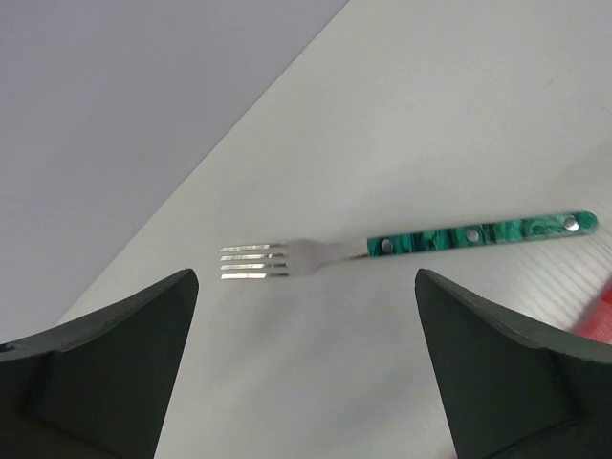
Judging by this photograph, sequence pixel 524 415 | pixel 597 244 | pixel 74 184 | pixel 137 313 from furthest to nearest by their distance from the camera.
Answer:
pixel 74 184 → pixel 597 244 → pixel 137 313 → pixel 524 415

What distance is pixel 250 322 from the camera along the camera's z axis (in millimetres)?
255

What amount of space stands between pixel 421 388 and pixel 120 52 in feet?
0.785

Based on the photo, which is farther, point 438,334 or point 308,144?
point 308,144

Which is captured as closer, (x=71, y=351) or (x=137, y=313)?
(x=71, y=351)

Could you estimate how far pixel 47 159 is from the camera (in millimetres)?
215

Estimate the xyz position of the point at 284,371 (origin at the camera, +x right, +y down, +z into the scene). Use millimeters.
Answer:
(-8, 81, 242)

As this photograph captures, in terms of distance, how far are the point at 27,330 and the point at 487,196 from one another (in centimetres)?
37.1

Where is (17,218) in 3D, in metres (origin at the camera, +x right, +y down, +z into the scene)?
(-0.173, -0.017, 0.234)

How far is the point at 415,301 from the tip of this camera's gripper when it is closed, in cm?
9.2

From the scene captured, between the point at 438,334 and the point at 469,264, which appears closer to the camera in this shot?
the point at 438,334

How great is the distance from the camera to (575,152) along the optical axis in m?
0.181

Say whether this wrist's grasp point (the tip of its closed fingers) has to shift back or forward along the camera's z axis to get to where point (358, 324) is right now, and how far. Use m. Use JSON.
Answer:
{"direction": "forward", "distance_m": 0.074}

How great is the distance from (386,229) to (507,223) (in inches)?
2.51

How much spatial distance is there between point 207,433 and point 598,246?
0.857 ft

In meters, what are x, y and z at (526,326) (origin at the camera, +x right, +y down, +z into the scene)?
(0.054, 0.019, 0.086)

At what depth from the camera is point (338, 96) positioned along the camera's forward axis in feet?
0.782

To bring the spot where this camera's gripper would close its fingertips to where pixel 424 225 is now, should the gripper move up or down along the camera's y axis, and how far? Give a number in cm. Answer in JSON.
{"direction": "up", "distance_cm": 2.8}

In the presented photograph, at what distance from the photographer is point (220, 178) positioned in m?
0.274

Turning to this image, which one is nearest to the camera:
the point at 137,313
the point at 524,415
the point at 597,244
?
the point at 524,415

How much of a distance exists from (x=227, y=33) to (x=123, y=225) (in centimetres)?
16.3

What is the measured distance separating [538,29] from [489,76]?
3.3 cm

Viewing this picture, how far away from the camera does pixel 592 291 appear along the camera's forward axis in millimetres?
174

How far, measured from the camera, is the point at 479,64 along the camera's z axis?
203 mm

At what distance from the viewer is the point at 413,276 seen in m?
0.211

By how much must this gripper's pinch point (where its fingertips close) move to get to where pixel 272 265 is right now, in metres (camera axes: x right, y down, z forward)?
(-0.015, -0.003, 0.101)

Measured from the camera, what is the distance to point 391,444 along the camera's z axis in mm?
210
